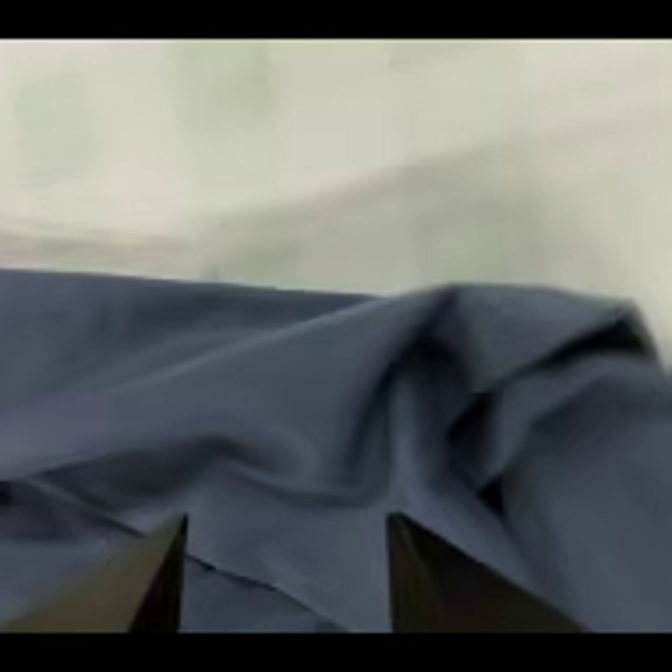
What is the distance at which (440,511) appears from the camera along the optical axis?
0.246 metres

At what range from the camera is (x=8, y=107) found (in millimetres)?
331

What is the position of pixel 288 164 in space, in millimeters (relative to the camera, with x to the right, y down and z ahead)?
(-16, -58, 276)

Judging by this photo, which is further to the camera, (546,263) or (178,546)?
(546,263)

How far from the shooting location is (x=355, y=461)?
0.262 m

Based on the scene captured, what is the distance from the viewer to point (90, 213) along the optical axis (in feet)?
1.045

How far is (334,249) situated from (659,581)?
0.139 meters

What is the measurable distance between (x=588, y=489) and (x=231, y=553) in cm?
12.2

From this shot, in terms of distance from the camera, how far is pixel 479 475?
0.244m

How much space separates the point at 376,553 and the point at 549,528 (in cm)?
5.7

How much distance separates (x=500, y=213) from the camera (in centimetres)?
24.6

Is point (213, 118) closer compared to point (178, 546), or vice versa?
point (178, 546)

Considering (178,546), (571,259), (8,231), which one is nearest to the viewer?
(178,546)

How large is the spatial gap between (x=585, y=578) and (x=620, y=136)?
12.3 cm

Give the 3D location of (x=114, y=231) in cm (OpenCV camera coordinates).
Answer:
(-8.6, -4.1, 31.4)

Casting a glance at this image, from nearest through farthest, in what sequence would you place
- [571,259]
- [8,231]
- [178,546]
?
[178,546]
[571,259]
[8,231]

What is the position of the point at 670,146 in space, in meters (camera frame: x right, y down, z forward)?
(0.087, -0.049, 0.222)

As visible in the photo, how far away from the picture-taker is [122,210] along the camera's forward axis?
1.020 feet

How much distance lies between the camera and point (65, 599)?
0.137 metres

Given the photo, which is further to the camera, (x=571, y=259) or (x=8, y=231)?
(x=8, y=231)

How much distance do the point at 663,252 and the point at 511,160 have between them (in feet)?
0.162

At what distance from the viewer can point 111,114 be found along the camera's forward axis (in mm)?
307
